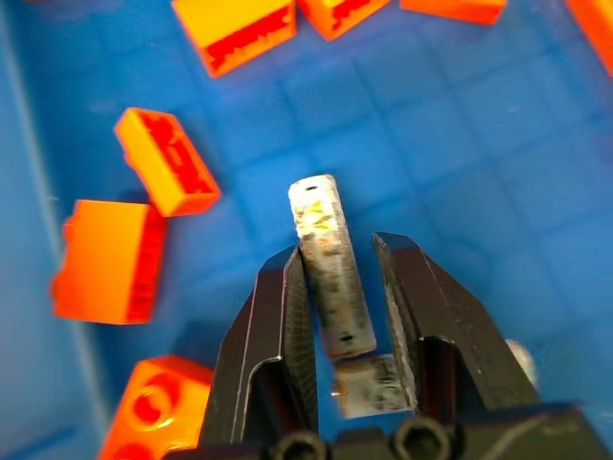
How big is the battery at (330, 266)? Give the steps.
Actual size: about 5.0 cm
Endpoints: (308, 177), (353, 356)
Size in pixels = sqrt((353 - 308)^2 + (356 - 177)^2) = 185 px
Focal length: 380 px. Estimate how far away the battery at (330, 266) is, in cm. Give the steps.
Depth = focal length * actual size / size in pixels = 380 * 5.0 / 185 = 10.3 cm
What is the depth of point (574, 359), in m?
0.10
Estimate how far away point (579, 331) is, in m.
0.10
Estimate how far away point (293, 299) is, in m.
0.08
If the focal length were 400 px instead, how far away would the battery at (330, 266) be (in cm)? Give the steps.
Depth = focal length * actual size / size in pixels = 400 * 5.0 / 185 = 10.8 cm
